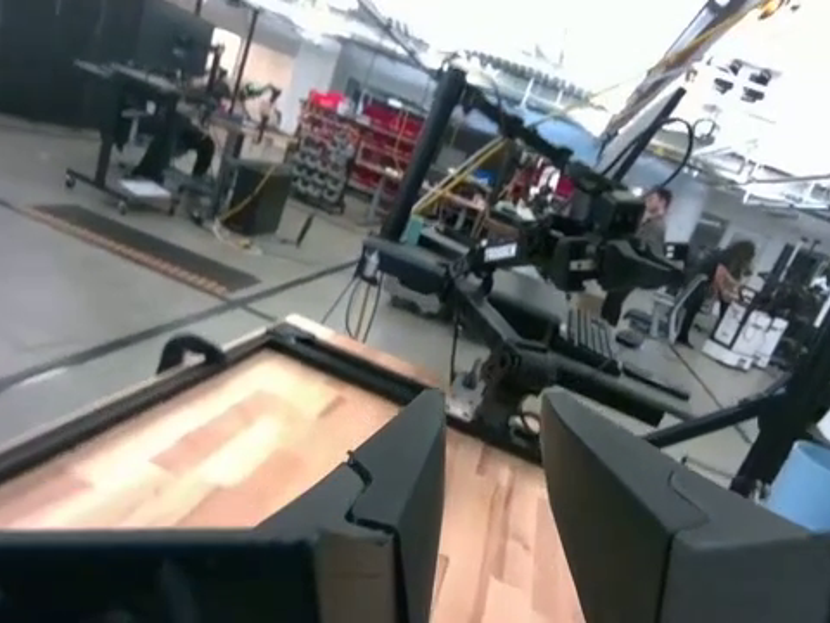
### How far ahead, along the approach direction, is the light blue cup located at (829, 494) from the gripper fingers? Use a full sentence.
The approach depth from the fingertips to the light blue cup located at (829, 494) is about 0.26 m.

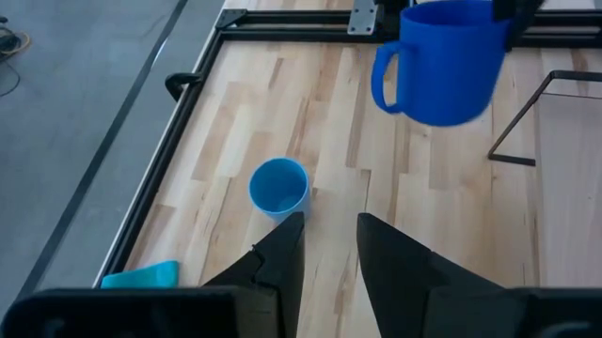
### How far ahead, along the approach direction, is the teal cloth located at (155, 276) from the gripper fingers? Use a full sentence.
The approach depth from the fingertips to the teal cloth located at (155, 276) is about 0.28 m.

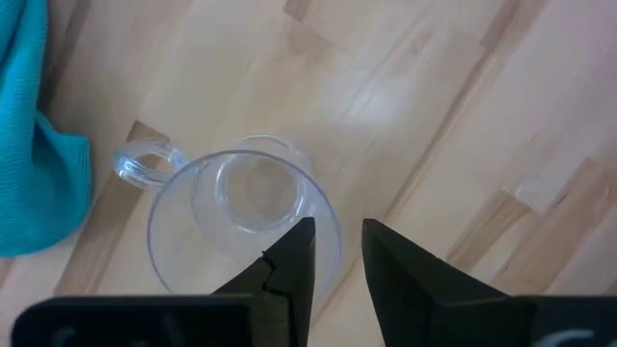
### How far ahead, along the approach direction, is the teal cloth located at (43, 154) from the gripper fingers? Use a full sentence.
The approach depth from the fingertips to the teal cloth located at (43, 154) is about 0.06 m.

